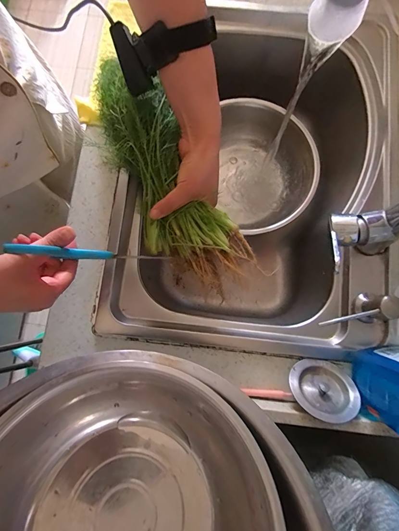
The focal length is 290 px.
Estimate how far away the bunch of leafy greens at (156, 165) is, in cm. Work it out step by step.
Opposite edges: (98, 71), (222, 295)
Physical span ≈ 35.5 cm
Apparent span = √((222 − 98)² + (295 − 71)²) = 256 px
Distance = focal length × physical span ÷ apparent span = 290 × 35.5 ÷ 256 = 40.2 cm
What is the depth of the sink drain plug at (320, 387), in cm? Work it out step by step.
Opposite edges: (291, 391), (358, 391)
Physical span ≈ 8.6 cm
Apparent span = 358 − 291 = 67 px
Distance = focal length × physical span ÷ apparent span = 290 × 8.6 ÷ 67 = 37.2 cm
